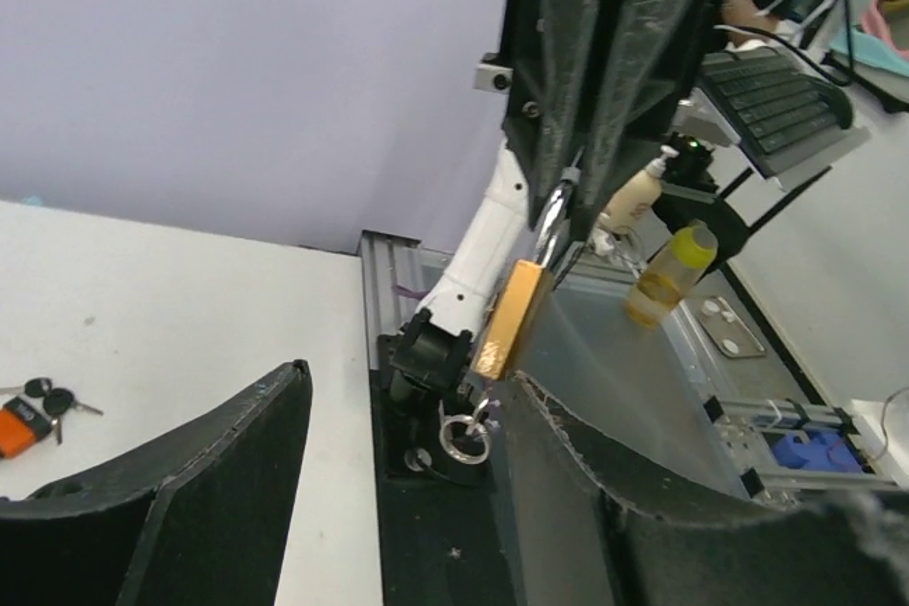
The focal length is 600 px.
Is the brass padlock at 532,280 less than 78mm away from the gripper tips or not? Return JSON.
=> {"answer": true}
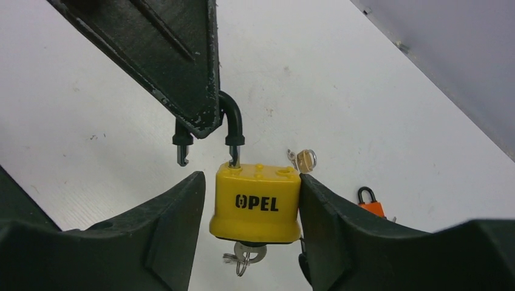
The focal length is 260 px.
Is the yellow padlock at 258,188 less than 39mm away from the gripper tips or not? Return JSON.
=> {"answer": true}
